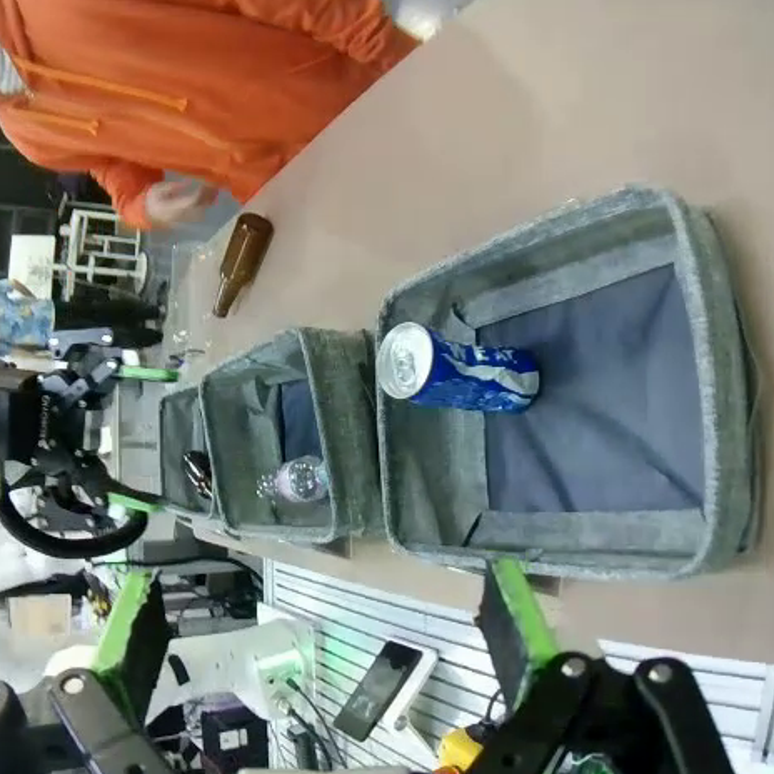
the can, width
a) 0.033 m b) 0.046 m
b
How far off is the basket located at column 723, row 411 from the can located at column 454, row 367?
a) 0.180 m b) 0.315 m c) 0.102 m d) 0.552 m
a
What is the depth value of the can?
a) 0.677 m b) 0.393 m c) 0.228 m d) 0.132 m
b
